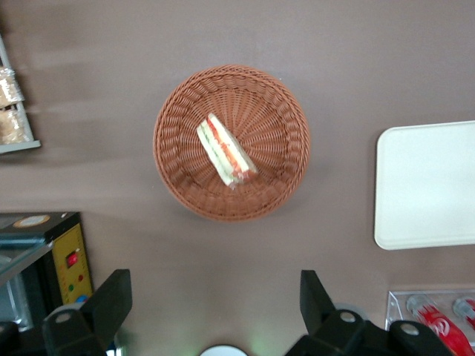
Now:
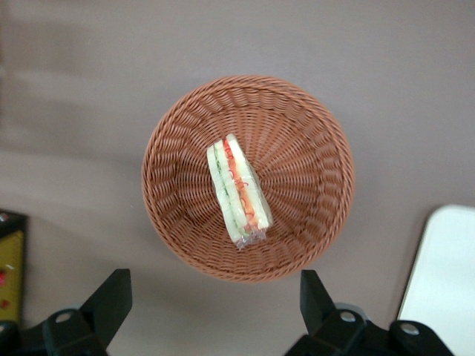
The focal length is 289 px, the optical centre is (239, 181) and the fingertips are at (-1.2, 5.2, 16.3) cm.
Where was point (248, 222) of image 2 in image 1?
[234, 169]
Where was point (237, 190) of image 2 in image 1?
[223, 151]
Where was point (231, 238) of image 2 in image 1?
[226, 184]
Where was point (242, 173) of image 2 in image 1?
[224, 138]
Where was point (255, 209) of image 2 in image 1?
[237, 159]
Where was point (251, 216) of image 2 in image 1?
[236, 164]
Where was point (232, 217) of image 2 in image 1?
[223, 169]
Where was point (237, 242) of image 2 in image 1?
[230, 185]
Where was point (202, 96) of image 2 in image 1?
[182, 90]
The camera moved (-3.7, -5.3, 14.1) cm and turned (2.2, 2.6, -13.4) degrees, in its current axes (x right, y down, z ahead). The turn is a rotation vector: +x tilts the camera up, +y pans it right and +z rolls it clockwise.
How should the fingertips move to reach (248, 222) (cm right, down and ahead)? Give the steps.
Same point in image 1: (234, 169)
Lens distortion: small
Corrected for the turn = (234, 169) rotated by (-2.2, -2.6, 13.4) degrees = (223, 178)
Parallax in y = 178 − 222 = -44 px
Pixels from centre = 178 − 181 = -3 px
Depth = (focal length × move down − pixels from centre × move ahead) / parallax = (289 × (-5.3) − (-3) × 14.1) / (-44) = (-1531.7 − (-42.3)) / (-44) = -1489.4 / (-44) = 33.9 cm
Right of the camera = (x − centre x) × depth / focal length = (248 − 239) × 33.9 / 289 = 1.1 cm
Down from the camera = (y − centre y) × depth / focal length = (222 − 181) × 33.9 / 289 = 4.8 cm
From the fingertips = (right, down, depth) − fingertips = (1.1, 4.8, 33.9) − (-1.2, 5.2, 16.3) = (2.3, -0.4, 17.6) cm
Between the fingers? no
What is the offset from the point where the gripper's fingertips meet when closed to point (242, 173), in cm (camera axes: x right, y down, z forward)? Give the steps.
Same point in image 1: (224, 138)
Lens distortion: small
Corrected for the turn = (224, 138) rotated by (-2.2, -2.6, 13.4) degrees = (220, 145)
Parallax in y = 145 − 173 = -28 px
Pixels from centre = 145 − 181 = -36 px
Depth = (focal length × move down − pixels from centre × move ahead) / parallax = (289 × (-5.3) − (-36) × 14.1) / (-28) = (-1531.7 − (-507.6)) / (-28) = -1024.1 / (-28) = 36.6 cm
Right of the camera = (x − centre x) × depth / focal length = (242 − 239) × 36.6 / 289 = 0.4 cm
Down from the camera = (y − centre y) × depth / focal length = (173 − 181) × 36.6 / 289 = -1.0 cm
From the fingertips = (right, down, depth) − fingertips = (0.4, -1.0, 36.6) − (-1.2, 5.2, 16.3) = (1.6, -6.2, 20.3) cm
Between the fingers? no
